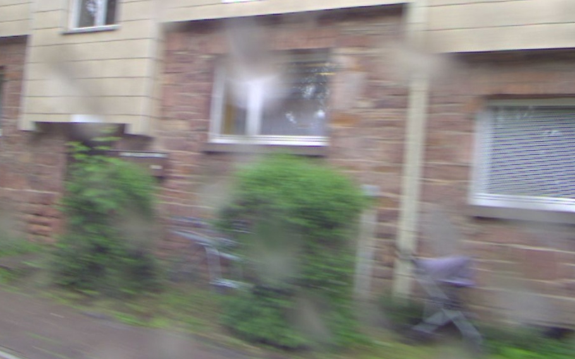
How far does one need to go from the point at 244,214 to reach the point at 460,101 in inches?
115

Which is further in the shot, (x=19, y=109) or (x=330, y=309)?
(x=19, y=109)

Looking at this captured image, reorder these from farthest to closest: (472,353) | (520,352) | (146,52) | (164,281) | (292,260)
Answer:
(146,52)
(164,281)
(520,352)
(472,353)
(292,260)

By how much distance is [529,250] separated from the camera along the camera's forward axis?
7.06 m

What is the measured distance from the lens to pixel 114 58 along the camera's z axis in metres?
9.13

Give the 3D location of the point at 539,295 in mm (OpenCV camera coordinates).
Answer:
(2638, 1198, 7005)

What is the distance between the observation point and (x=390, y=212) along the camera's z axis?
7673 mm

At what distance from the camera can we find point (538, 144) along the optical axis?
291 inches

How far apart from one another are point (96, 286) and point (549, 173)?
529cm

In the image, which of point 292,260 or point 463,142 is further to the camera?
point 463,142

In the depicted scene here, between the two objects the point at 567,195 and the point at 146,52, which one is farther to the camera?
the point at 146,52

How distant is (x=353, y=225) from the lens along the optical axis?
615 cm

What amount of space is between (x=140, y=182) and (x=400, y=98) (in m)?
3.27

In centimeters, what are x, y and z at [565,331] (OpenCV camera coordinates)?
(290, 156, 698)

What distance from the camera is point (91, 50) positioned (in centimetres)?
937

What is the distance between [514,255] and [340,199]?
2334 mm

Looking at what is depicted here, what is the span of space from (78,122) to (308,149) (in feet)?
12.3

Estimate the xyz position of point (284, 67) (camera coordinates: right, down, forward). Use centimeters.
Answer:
(-7, -152, 887)

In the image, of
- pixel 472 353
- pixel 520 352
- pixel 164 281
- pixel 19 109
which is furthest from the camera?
pixel 19 109

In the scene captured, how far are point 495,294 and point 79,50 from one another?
6.72 meters

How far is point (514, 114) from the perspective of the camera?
7489 mm

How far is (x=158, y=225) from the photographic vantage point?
7.54m

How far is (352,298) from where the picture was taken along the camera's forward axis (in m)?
6.44
